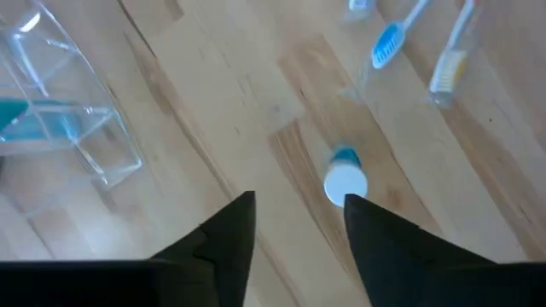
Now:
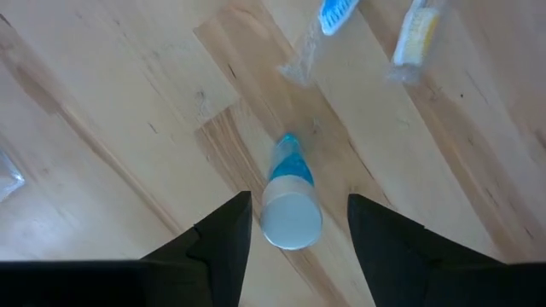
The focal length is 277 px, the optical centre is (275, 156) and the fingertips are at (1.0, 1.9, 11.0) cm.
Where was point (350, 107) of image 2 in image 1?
[393, 124]
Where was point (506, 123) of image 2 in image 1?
[533, 146]
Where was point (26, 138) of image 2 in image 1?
[148, 132]
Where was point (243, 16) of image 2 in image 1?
[313, 53]
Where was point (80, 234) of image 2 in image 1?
[171, 211]
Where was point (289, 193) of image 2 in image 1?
[344, 165]
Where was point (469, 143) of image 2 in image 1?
[499, 161]
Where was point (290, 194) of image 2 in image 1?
[345, 166]
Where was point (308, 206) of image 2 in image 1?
[357, 173]
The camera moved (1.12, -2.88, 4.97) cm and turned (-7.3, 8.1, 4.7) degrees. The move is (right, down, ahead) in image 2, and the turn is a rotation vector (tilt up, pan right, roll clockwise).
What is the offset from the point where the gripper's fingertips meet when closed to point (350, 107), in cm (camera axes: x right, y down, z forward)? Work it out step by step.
Match in image 1: (393, 124)
Lens distortion: small
With the camera's turn undone = (393, 124) rotated by (7.3, -8.1, -4.7) degrees = (347, 82)
Shift in y = 82 − 107 = -25 px
Pixels from centre = 82 − 156 = -74 px
Depth = (focal length × move down − pixels from centre × move ahead) / shift = (277 × (-2.88) − (-74) × 4.97) / (-25) = (-797.76 − (-367.78)) / (-25) = -429.98 / (-25) = 17.2 cm
Right of the camera = (x − centre x) × depth / focal length = (350 − 275) × 17.2 / 277 = 4.7 cm
Down from the camera = (y − centre y) × depth / focal length = (107 − 156) × 17.2 / 277 = -3.0 cm
Offset = (right, down, depth) − fingertips = (4.7, -3.0, 17.2) − (1.0, 1.9, 11.0) = (3.7, -4.9, 6.2) cm
Would closing now pinch that exact spot? no
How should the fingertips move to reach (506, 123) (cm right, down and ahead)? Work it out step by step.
Match in image 1: (533, 146)
Lens distortion: small
With the camera's turn undone = (533, 146) rotated by (7.3, -8.1, -4.7) degrees = (469, 96)
Shift in x = 469 − 506 = -37 px
Pixels from centre = 469 − 275 = 194 px
Depth = (focal length × move right − pixels from centre × move ahead) / shift = (277 × 1.12 − 194 × 4.97) / (-37) = (310.24 − 964.18) / (-37) = -653.94 / (-37) = 17.7 cm
Right of the camera ≈ 15.0 cm
Down from the camera ≈ -2.2 cm
Offset = (right, down, depth) − fingertips = (15.0, -2.2, 17.7) − (1.0, 1.9, 11.0) = (14.0, -4.1, 6.7) cm
Would closing now pinch that exact spot? no
